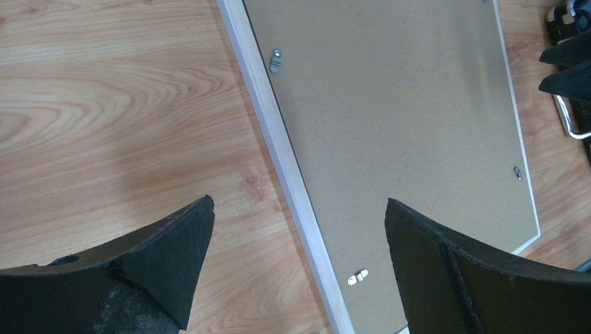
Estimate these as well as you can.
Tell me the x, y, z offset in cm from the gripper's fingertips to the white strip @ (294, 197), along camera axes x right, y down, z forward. (-0.5, 0.9, 12.9)
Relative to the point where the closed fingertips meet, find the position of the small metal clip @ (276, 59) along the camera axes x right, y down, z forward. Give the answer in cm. (-2.1, -11.7, 12.3)
